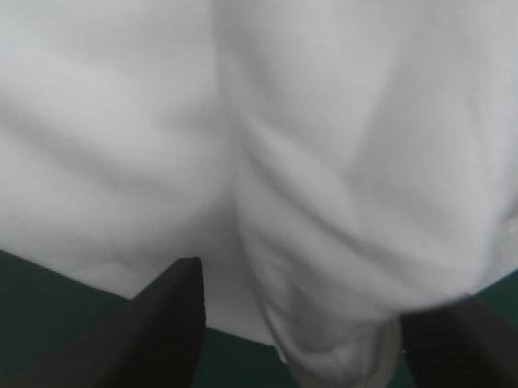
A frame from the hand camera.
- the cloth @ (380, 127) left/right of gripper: Right.
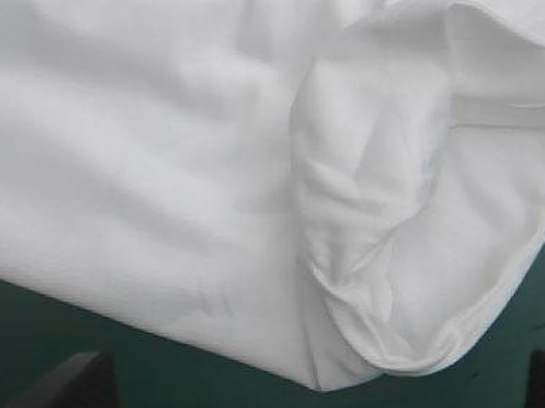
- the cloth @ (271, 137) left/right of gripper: Left.
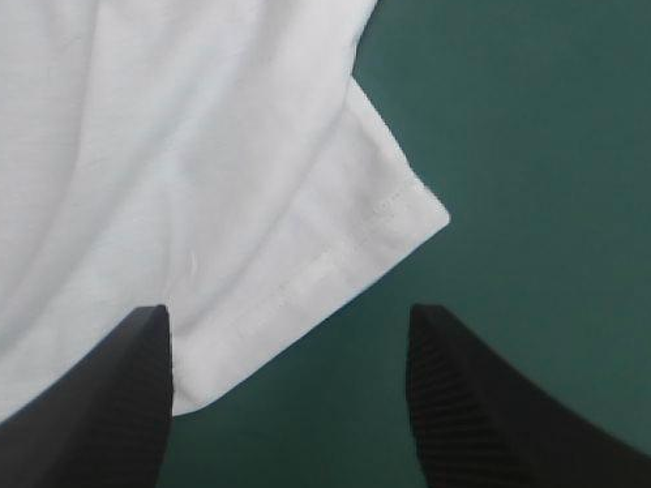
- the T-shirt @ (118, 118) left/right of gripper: Left.
